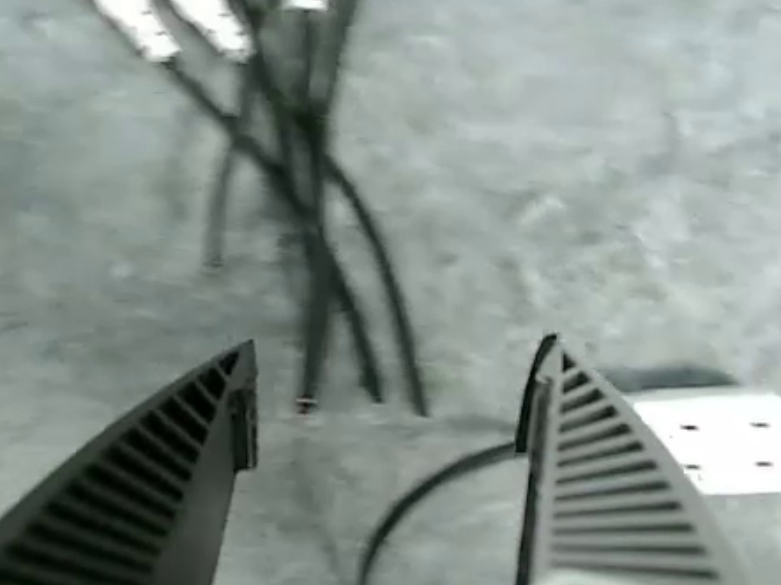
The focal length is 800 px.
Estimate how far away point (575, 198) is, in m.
0.25
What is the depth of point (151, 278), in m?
0.25
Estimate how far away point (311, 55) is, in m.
0.24
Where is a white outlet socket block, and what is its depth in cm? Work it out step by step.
Pixel: (728, 435)
Edge pixels: (712, 387), (712, 493)
Apparent span = 493 - 387 = 106 px
Physical span ≈ 3.3 cm
Distance from the camera = focal length · physical span / apparent span = 800 · 3.3 / 106 = 24.9 cm
